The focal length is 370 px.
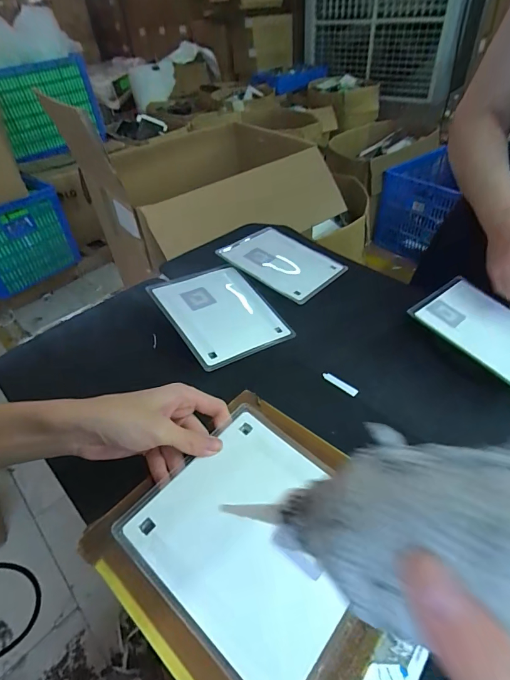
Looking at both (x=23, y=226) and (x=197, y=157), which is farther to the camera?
(x=23, y=226)

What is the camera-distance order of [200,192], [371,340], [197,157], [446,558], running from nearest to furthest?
[446,558], [371,340], [200,192], [197,157]

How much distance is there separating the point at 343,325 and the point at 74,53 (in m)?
2.103

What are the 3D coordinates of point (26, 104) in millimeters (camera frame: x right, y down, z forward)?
(-1082, -1112, 1736)

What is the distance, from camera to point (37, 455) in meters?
0.308

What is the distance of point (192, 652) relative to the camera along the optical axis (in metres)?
0.239

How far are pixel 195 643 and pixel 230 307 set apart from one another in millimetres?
380

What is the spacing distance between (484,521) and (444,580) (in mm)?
25

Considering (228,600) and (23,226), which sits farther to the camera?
(23,226)

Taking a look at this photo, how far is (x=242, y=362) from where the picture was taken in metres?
0.475

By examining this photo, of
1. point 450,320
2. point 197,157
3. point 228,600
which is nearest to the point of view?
point 228,600

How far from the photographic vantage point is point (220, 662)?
23.4 cm

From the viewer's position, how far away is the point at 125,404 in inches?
12.11

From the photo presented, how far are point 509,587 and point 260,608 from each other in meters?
0.198

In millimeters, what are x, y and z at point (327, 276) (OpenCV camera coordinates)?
(117, -102, 592)

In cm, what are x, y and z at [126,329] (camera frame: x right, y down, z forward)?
(-21.2, -1.8, 60.8)

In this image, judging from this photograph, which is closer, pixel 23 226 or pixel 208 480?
pixel 208 480

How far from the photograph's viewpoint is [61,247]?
70.84 inches

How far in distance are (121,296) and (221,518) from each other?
0.452m

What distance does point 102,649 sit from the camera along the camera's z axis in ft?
2.790

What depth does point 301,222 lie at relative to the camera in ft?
2.765

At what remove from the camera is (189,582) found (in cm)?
26.6

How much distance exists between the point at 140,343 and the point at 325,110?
2417 millimetres
